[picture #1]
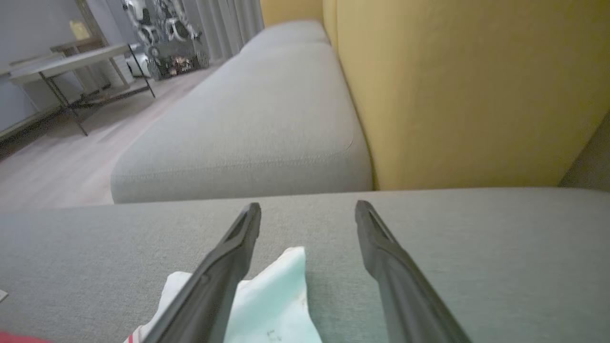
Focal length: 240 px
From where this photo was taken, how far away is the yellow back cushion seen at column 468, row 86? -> ~28.2 cm
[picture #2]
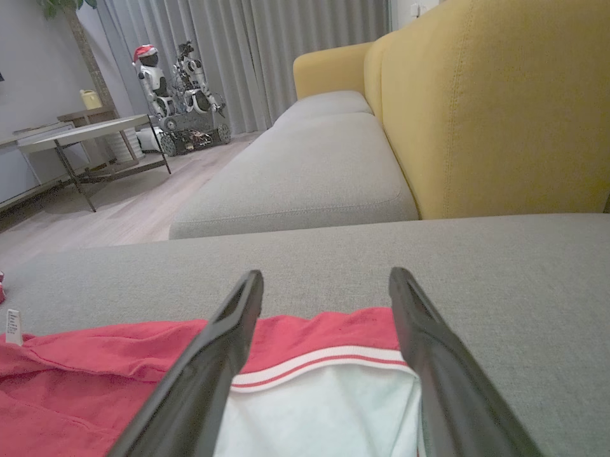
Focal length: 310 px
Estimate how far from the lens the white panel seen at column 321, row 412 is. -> ~19.2 cm
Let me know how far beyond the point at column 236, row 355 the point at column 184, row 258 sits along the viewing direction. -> ~37.3 cm
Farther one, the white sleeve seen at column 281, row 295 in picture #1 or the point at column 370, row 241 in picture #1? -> the white sleeve seen at column 281, row 295 in picture #1
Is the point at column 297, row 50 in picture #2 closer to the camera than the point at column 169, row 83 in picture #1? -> nope
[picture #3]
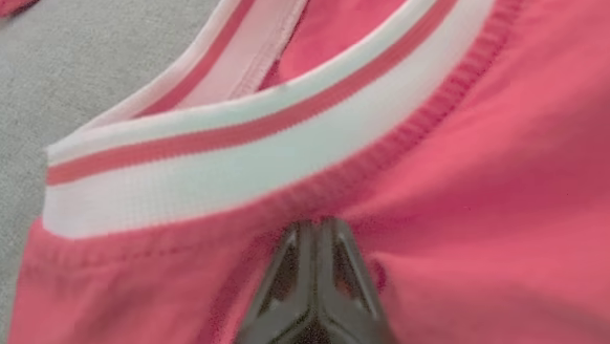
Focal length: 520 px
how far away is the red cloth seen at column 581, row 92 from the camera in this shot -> ~8.7 cm
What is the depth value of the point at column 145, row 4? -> ~25.4 cm
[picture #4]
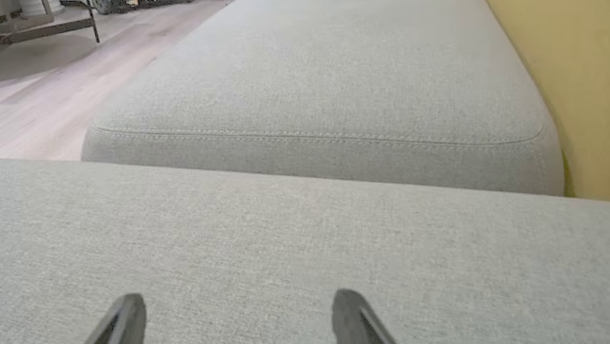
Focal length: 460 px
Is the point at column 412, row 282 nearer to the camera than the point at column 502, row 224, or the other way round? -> the point at column 412, row 282
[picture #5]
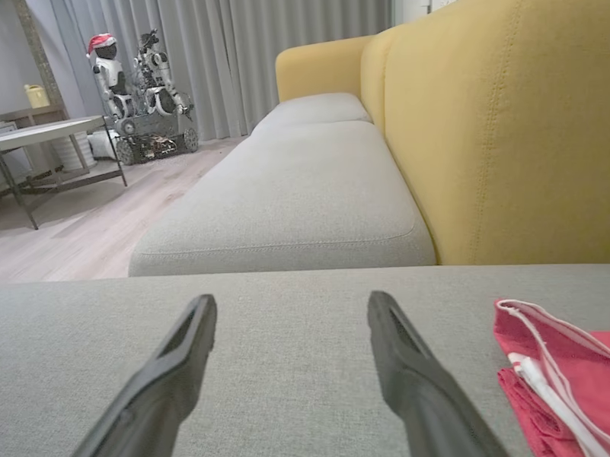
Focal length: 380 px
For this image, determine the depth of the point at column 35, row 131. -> ~201.1 cm
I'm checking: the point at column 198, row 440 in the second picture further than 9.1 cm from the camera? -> nope
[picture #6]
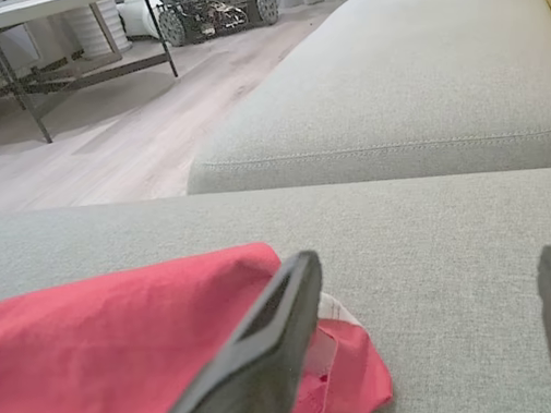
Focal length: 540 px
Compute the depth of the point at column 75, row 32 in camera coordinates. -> ~363.4 cm
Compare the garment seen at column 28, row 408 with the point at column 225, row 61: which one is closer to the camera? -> the garment seen at column 28, row 408
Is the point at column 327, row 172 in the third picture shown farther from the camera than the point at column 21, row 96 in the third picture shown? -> nope
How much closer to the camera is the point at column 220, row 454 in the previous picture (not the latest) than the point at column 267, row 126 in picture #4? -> 30.1 cm
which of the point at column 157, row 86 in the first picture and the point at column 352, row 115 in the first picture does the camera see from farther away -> the point at column 157, row 86 in the first picture
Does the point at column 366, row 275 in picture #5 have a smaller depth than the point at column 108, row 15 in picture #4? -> yep
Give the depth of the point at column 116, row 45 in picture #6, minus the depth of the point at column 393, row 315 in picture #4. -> 325.7 cm
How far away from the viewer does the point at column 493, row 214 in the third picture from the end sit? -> ~31.0 cm
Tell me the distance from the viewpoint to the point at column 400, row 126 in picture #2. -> ~87.4 cm
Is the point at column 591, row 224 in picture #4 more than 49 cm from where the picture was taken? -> nope
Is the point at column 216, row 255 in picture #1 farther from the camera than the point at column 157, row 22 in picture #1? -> nope
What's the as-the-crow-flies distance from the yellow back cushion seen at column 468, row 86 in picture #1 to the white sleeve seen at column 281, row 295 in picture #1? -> ~31.8 cm
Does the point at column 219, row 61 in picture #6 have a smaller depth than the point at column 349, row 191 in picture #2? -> nope
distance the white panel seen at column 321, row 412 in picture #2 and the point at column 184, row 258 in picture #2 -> ~32.8 cm
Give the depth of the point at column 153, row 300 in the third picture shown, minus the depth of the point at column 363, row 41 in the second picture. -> -328.1 cm
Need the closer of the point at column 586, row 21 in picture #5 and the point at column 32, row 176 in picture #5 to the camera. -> the point at column 586, row 21 in picture #5
